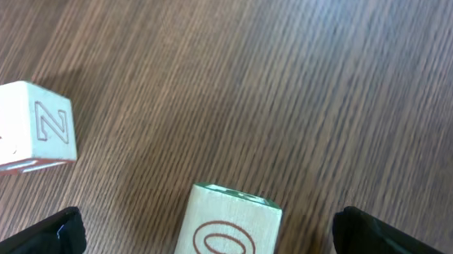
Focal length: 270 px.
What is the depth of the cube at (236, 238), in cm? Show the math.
True size ≈ 3.1 cm
Opposite edges: (181, 225), (274, 248)
Size in pixels = √((274 - 181)² + (248 - 225)²) = 96 px
Distance from the camera = focal length × true size / size in pixels = 270 × 3.1 / 96 = 8.7 cm
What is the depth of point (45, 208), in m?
0.124
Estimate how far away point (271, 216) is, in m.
0.086
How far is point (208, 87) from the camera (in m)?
0.126
